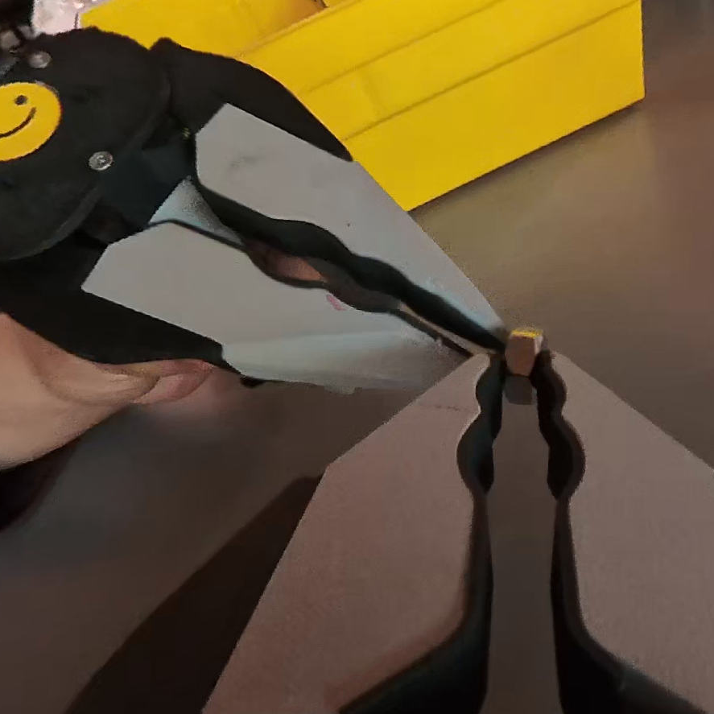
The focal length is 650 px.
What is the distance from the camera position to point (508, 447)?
22.4 centimetres

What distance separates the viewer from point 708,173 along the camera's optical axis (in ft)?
0.904

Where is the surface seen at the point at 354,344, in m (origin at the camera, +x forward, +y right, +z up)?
(0.161, 0.002, 0.001)

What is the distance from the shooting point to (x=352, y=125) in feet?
1.053

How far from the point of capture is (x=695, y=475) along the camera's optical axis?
8.6 cm

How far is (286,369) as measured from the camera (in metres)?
0.168

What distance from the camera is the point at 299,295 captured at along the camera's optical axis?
16.7 centimetres

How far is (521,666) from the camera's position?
0.555 ft

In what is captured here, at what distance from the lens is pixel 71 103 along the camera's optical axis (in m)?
0.205

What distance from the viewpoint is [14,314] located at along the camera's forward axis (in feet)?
0.612
